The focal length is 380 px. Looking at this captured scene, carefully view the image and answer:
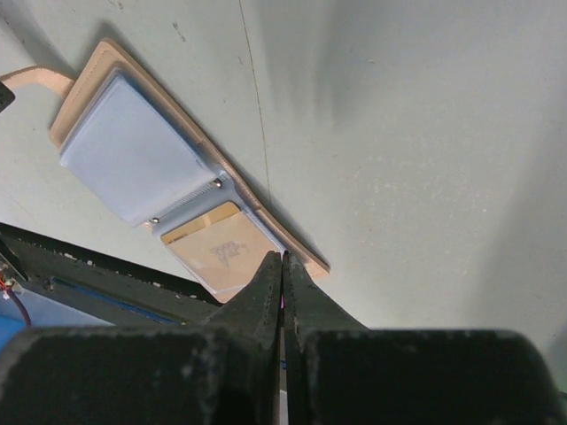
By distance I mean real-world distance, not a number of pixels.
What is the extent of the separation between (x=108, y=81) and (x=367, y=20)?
0.395 feet

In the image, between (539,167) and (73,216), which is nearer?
(539,167)

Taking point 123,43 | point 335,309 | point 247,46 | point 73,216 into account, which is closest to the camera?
point 335,309

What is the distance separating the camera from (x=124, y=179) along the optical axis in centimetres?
21.7

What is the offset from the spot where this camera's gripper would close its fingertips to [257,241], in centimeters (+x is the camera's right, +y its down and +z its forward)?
(-1.4, -0.2, 5.6)

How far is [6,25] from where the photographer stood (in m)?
0.181

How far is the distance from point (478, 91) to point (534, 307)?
110 millimetres

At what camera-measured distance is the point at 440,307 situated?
19.6 centimetres

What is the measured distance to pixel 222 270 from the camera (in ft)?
0.789

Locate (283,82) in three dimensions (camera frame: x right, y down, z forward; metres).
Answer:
(0.000, -0.049, 0.144)

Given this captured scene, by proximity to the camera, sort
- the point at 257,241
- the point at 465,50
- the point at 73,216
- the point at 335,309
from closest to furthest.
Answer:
the point at 335,309 → the point at 465,50 → the point at 257,241 → the point at 73,216

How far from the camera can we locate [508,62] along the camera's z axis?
0.111m

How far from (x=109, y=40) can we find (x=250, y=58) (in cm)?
6.7

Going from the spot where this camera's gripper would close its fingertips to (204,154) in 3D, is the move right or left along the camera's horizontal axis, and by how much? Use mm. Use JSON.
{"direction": "left", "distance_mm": 37}

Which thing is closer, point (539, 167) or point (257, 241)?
point (539, 167)

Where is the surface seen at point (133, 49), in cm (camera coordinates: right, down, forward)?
(-6.4, -7.0, 16.1)

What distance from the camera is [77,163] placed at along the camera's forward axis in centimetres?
22.1

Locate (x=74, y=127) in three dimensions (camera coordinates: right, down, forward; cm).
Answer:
(-11.2, -4.5, 20.3)

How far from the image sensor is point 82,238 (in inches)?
12.42

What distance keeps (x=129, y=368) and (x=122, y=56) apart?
165mm

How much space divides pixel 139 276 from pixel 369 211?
0.226 meters

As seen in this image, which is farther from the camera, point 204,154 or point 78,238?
point 78,238

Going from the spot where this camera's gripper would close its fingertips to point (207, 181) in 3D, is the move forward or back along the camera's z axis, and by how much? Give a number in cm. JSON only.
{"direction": "forward", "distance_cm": 3.9}

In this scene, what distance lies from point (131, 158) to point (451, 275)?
172mm

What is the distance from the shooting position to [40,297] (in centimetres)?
48.1

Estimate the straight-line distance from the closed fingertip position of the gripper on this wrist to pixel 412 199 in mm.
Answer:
59

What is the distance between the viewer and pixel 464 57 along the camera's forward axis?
0.115 m
